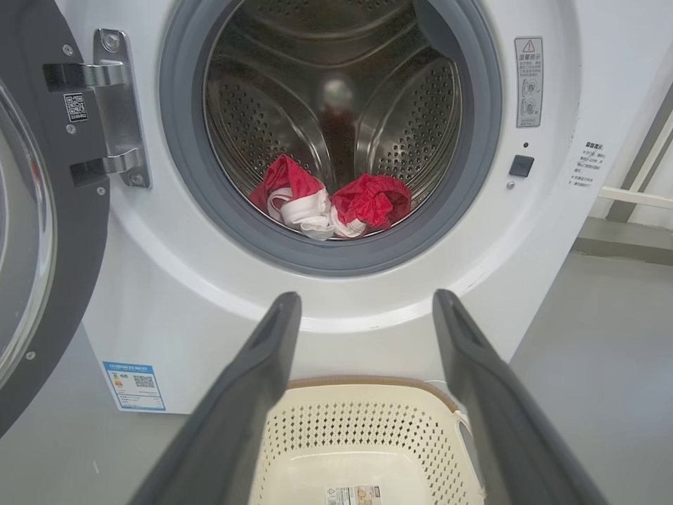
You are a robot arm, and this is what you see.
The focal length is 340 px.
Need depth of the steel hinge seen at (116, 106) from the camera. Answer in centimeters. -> 32.8 centimetres
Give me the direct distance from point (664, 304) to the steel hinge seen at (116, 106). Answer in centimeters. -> 163.7 centimetres
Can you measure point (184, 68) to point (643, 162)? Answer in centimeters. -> 154.5 centimetres
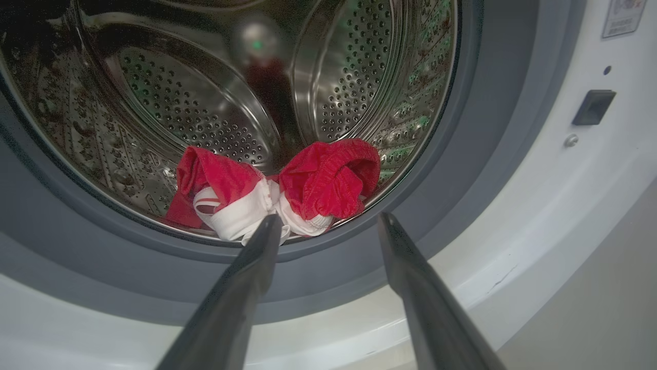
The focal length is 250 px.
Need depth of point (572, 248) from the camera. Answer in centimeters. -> 20.9 centimetres
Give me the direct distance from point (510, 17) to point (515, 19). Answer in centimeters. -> 0.4 centimetres
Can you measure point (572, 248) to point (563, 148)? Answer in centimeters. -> 10.3 centimetres
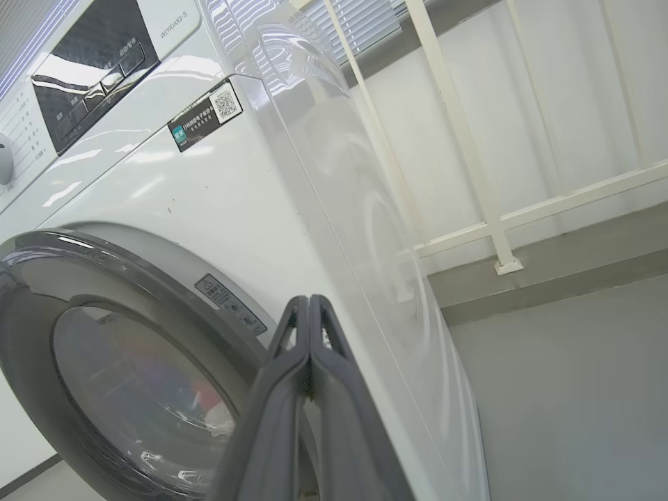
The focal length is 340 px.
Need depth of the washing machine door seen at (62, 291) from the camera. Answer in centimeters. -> 31.5 centimetres
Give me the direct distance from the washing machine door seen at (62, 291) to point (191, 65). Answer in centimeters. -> 25.9 centimetres
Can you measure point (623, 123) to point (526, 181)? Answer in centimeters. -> 27.5 centimetres
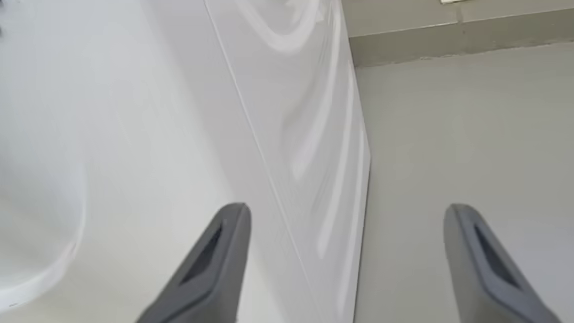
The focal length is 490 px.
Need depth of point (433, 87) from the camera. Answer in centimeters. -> 97.5 centimetres
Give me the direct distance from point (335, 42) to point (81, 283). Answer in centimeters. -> 38.5 centimetres
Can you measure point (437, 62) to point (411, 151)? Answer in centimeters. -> 31.8 centimetres
